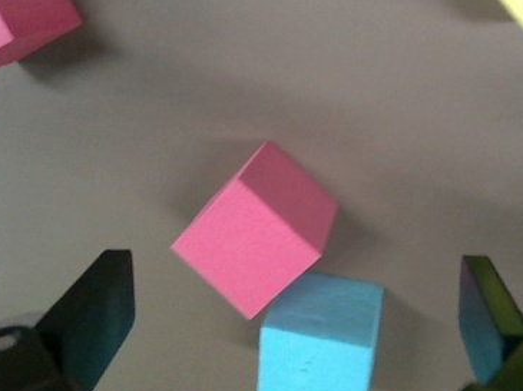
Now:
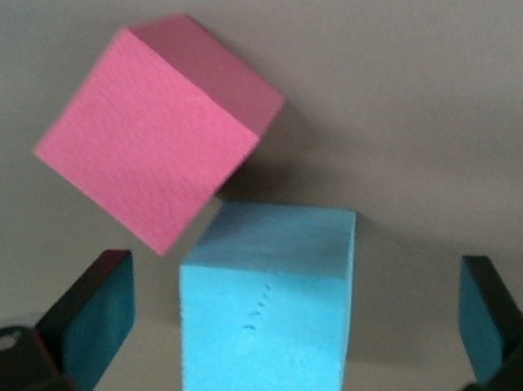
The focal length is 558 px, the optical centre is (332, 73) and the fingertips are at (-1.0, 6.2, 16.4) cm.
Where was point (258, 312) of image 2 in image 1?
[311, 361]
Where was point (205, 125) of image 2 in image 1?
[284, 243]
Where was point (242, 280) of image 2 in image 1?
[301, 339]
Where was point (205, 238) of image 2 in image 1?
[277, 305]
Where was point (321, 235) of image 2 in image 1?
[356, 308]
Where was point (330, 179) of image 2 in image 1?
[365, 264]
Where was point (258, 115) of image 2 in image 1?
[319, 231]
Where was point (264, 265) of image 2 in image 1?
[317, 330]
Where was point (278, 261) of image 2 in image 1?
[326, 327]
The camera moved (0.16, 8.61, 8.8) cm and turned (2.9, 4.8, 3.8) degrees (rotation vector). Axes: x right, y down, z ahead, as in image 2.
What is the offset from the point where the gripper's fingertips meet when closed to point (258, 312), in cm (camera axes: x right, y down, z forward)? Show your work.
In image 1: (311, 361)
Lens distortion: small
Without the rotation = (311, 361) rotated by (-2.9, -4.8, -3.8) degrees = (284, 402)
Disparity in y = 402 - 312 = 90 px
Pixels from centre = 402 - 73 = 329 px
Depth = (focal length * move down - pixels from centre * move ahead) / disparity = (558 * 8.61 - 329 * 8.8) / 90 = (4804.38 - 2895.2) / 90 = 1909.18 / 90 = 21.2 cm
Right of the camera = (x - centre x) * depth / focal length = (258 - 332) * 21.2 / 558 = -2.8 cm
Down from the camera = (y - centre y) * depth / focal length = (312 - 73) * 21.2 / 558 = 9.1 cm
From the fingertips = (right, down, depth) - fingertips = (-2.8, 9.1, 21.2) - (-1.0, 6.2, 16.4) = (-1.8, 2.9, 4.8) cm
Between the fingers? no
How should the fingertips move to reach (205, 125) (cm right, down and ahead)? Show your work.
In image 1: (284, 243)
Lens distortion: small
Without the rotation = (284, 243) rotated by (-2.9, -4.8, -3.8) degrees = (248, 281)
Disparity in y = 281 - 125 = 156 px
Pixels from centre = 281 - 73 = 208 px
Depth = (focal length * move down - pixels from centre * move ahead) / disparity = (558 * 8.61 - 208 * 8.8) / 156 = (4804.38 - 1830.4) / 156 = 2973.98 / 156 = 19.1 cm
Right of the camera = (x - centre x) * depth / focal length = (205 - 332) * 19.1 / 558 = -4.3 cm
Down from the camera = (y - centre y) * depth / focal length = (125 - 73) * 19.1 / 558 = 1.8 cm
From the fingertips = (right, down, depth) - fingertips = (-4.3, 1.8, 19.1) - (-1.0, 6.2, 16.4) = (-3.3, -4.4, 2.7) cm
Between the fingers? no
